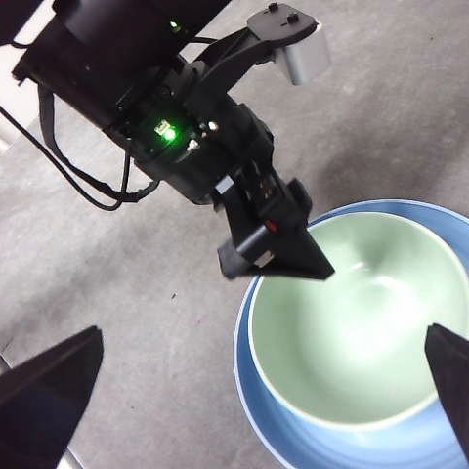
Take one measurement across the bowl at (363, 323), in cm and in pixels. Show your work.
Actual span ≈ 14.0 cm
Opposite edges: (284, 405), (443, 240)
Span in pixels = √((443 − 284)² + (405 − 240)²) = 229 px
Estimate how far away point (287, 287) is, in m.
0.319
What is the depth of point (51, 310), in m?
0.473
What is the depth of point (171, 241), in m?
0.446
